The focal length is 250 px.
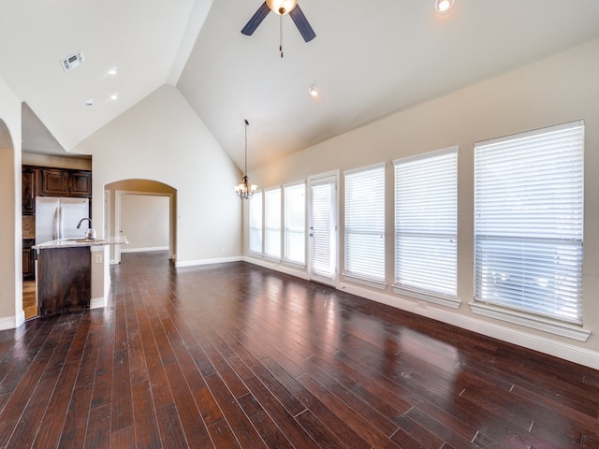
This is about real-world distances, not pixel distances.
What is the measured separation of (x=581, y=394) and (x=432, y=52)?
351 centimetres

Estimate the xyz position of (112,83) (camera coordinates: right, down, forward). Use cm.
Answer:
(-313, -236, 421)

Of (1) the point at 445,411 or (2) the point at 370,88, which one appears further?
(2) the point at 370,88

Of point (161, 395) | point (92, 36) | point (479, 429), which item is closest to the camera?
point (479, 429)

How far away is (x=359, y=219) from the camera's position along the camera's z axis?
14.6ft

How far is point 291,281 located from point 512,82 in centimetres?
467

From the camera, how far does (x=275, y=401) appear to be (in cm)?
184

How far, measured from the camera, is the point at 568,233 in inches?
95.4

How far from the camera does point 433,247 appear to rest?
11.2ft

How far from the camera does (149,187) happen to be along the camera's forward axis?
334 inches

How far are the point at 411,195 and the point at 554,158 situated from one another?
1491mm

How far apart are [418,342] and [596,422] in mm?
1267

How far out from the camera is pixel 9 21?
6.61ft

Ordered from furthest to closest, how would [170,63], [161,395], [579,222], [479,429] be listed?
[170,63], [579,222], [161,395], [479,429]

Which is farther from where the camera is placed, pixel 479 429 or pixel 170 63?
pixel 170 63

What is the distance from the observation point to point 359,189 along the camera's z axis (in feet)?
14.5

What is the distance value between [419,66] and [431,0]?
2.20 ft

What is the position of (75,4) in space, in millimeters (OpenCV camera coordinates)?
(-2046, -2012, 2293)

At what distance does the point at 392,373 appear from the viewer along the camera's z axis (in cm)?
219

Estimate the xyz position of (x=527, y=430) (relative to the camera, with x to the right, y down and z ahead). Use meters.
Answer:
(1.46, 1.32, 1.60)

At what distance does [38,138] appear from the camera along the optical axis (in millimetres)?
4559

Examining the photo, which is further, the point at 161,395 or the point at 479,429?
the point at 161,395

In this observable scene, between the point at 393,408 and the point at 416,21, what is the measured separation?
12.1ft
